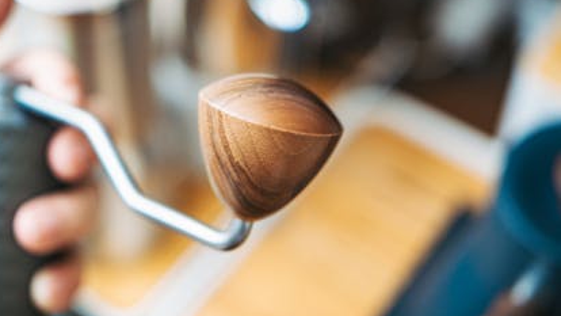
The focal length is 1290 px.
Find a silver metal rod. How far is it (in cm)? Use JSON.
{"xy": [125, 175], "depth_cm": 50.3}
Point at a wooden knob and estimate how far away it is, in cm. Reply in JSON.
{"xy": [263, 140], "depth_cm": 43.1}
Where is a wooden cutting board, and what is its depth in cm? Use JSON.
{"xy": [328, 266], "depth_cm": 76.2}
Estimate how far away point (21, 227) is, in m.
0.536
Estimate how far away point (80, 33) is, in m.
0.652
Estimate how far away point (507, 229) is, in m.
0.569
